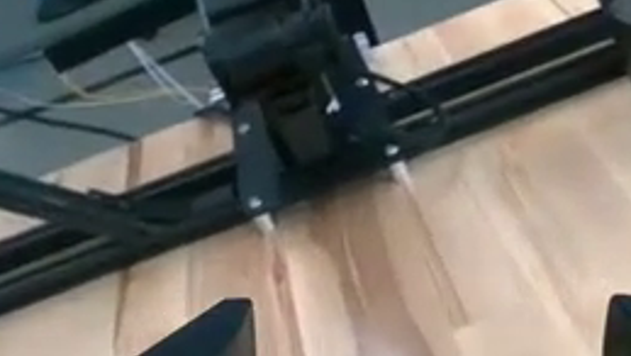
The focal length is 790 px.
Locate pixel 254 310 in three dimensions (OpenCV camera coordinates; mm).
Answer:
(-39, 87, 519)

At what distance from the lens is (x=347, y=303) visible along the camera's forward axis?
495 mm

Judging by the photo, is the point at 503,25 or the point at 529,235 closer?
the point at 529,235

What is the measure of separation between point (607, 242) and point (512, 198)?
2.99 inches

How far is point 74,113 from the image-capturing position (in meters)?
2.741

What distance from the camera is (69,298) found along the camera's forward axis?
599 mm

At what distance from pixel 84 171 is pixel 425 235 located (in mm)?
363

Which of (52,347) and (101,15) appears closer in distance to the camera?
(52,347)

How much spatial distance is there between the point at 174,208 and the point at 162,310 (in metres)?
0.087

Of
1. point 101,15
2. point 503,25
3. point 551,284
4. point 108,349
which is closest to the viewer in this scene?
point 551,284

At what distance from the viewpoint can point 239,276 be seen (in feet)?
1.808

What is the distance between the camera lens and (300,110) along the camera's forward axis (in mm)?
558

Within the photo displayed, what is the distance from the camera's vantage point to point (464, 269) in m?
0.484

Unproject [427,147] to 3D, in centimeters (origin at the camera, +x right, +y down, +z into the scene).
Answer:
(8.3, -2.2, 58.1)

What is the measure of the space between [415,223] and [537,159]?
0.312 ft

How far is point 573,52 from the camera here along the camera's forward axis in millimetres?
606

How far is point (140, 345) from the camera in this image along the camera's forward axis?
532 mm

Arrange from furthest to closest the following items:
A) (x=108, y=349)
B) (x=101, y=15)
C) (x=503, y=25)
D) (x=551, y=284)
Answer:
(x=101, y=15), (x=503, y=25), (x=108, y=349), (x=551, y=284)

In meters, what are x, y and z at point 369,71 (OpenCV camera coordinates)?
(0.046, -0.088, 0.661)

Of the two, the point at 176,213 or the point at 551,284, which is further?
the point at 176,213

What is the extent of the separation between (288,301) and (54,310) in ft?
0.636

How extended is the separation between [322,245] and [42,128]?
2.400 meters

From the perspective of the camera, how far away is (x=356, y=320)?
0.480 meters
